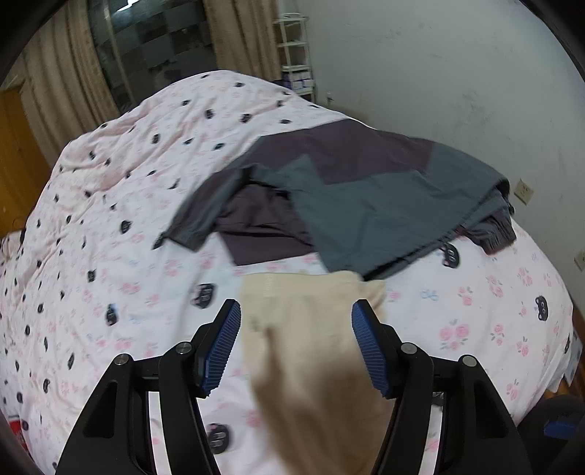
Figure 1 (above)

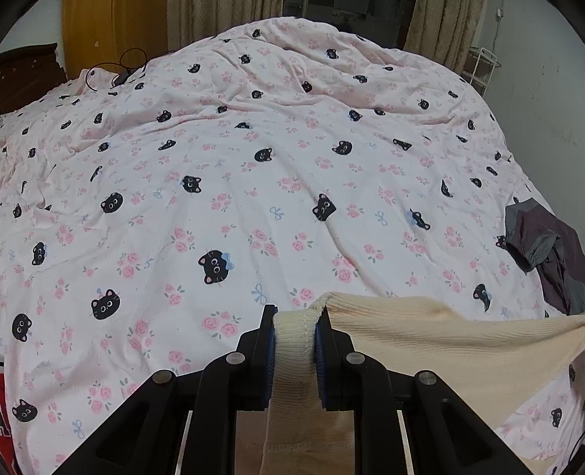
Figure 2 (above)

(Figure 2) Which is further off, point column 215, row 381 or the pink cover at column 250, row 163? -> the pink cover at column 250, row 163
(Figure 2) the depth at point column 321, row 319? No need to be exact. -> 0.10 meters
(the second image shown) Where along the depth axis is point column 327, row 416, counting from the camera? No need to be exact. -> 0.08 meters
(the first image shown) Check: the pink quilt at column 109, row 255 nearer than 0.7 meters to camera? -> yep
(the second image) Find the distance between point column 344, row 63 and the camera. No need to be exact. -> 0.46 meters
